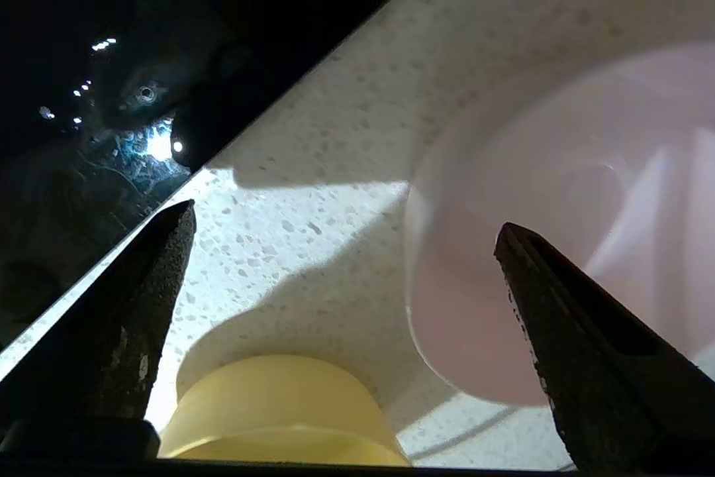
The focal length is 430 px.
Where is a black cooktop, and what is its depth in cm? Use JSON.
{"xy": [63, 103], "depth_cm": 13.0}
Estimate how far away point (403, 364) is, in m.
0.217
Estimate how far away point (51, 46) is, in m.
0.121
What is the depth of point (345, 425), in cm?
16.2
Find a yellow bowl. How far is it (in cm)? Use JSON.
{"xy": [278, 408], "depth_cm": 16.3}
